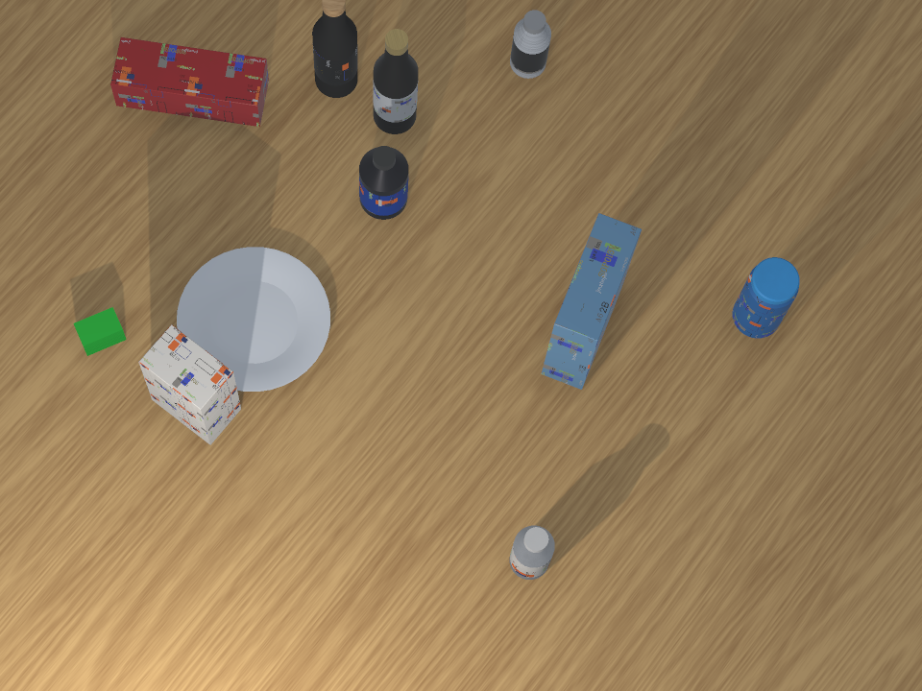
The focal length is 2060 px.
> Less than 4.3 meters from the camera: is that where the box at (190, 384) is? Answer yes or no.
Yes.
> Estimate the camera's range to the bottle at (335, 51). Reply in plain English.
Approximately 2.74 meters.
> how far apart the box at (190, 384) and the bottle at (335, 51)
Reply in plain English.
Looks like 0.50 meters.
